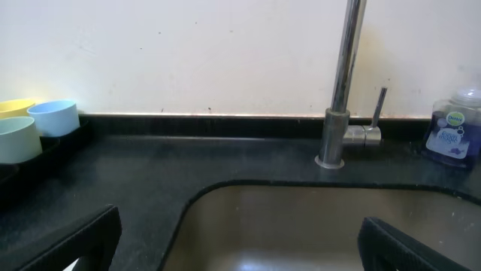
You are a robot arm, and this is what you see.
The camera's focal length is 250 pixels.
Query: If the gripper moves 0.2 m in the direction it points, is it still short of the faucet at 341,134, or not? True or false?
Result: True
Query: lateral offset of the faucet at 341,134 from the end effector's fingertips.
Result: Right: 0.154 m
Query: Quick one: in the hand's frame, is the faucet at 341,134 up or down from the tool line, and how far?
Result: Down: 0.101 m
